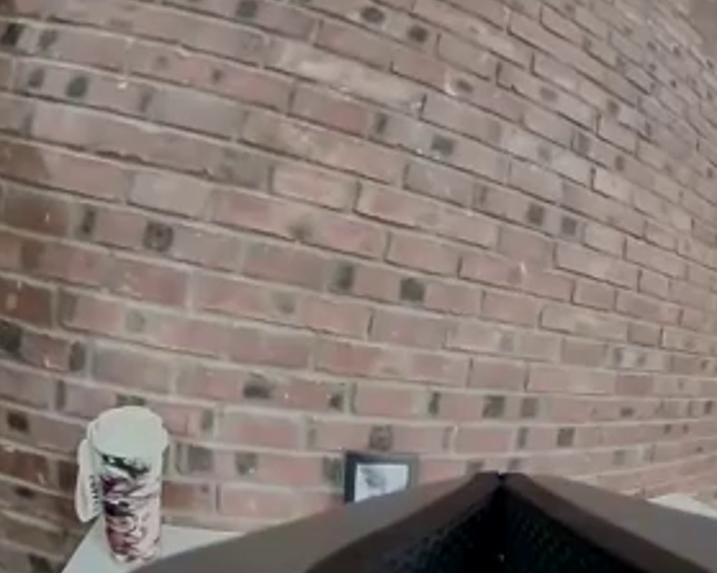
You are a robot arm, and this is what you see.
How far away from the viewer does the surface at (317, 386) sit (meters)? 0.553 m.
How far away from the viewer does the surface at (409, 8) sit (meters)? 0.553 m.
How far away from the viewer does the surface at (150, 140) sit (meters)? 0.506 m.
